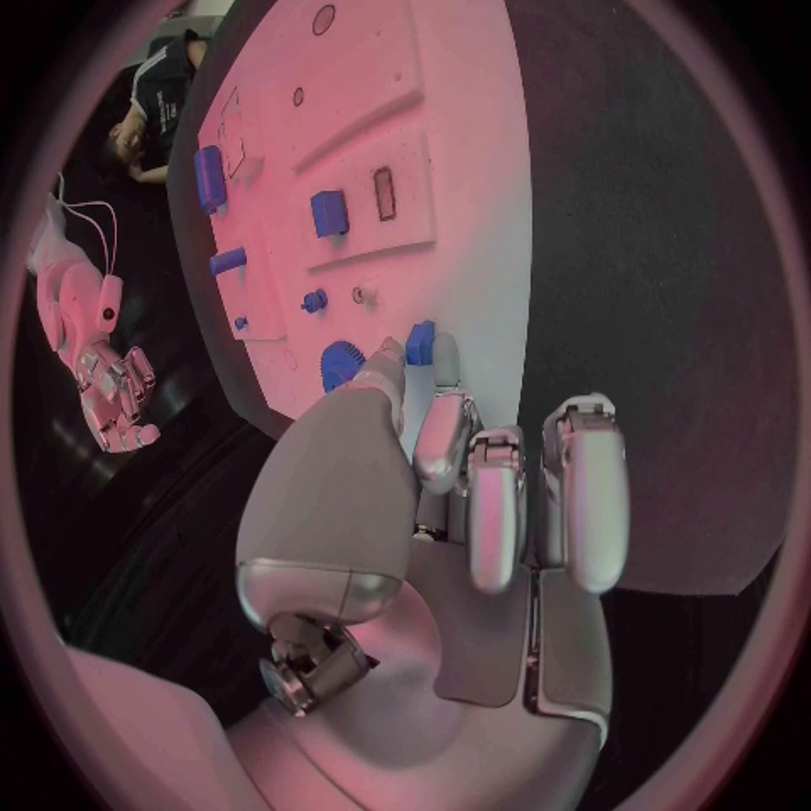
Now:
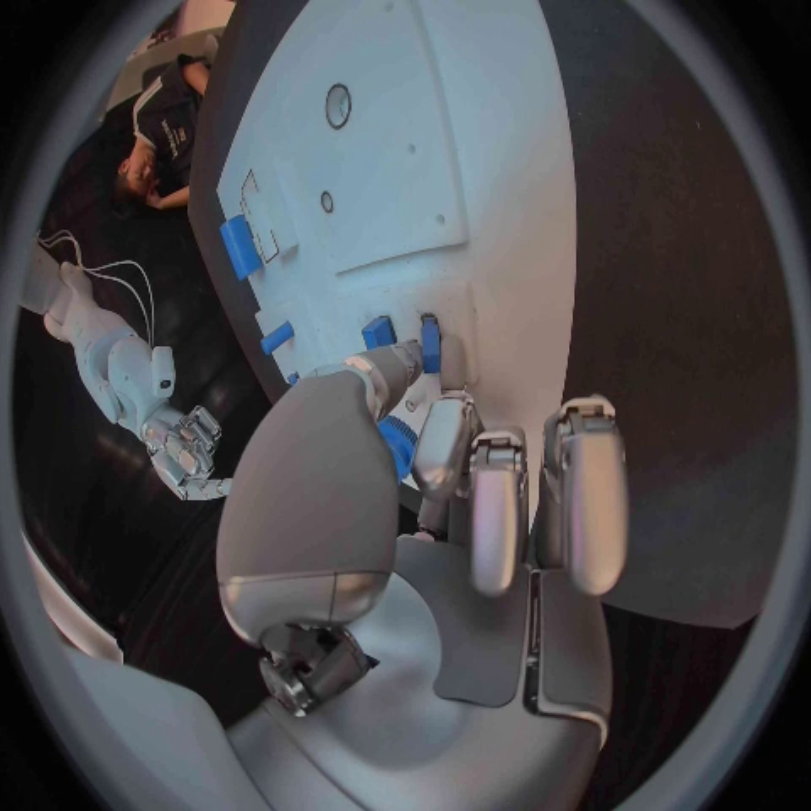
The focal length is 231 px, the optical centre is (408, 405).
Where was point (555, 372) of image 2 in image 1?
[519, 211]
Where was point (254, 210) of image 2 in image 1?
[229, 131]
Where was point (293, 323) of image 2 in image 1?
[246, 248]
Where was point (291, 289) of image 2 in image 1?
[250, 212]
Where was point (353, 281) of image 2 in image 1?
[311, 172]
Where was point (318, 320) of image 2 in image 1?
[272, 237]
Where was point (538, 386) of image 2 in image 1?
[503, 232]
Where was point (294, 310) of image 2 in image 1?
[250, 230]
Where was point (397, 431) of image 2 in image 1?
[344, 350]
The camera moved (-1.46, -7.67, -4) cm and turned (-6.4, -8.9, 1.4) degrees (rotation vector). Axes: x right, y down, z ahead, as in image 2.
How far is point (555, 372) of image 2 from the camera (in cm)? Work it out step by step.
Match in image 1: (519, 211)
Lens distortion: too large to triangulate
Depth by eye ≈ 11.6 cm
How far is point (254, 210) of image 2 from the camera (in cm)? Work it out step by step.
Match in image 1: (229, 131)
Lens distortion: too large to triangulate
Depth by eye ≈ 15.6 cm
